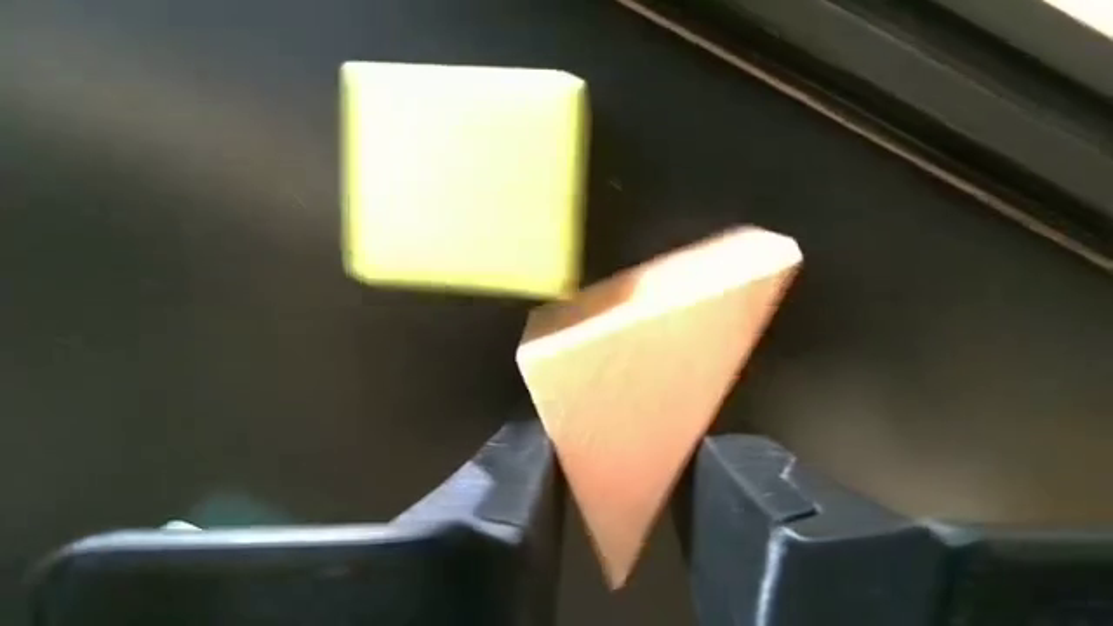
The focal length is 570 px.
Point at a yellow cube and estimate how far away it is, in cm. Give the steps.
Position in the image: (465, 136)
Edge pixels: (456, 289), (466, 67)
Size in the image = sqrt((466 - 456)^2 + (289 - 67)^2) = 222 px
Real size ≈ 3.2 cm
Distance from the camera = focal length * real size / size in the image = 570 * 3.2 / 222 = 8.2 cm
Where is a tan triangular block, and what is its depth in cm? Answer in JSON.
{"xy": [635, 350], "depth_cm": 8.3}
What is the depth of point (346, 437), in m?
0.121
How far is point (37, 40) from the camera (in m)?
0.109
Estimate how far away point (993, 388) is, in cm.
11.1
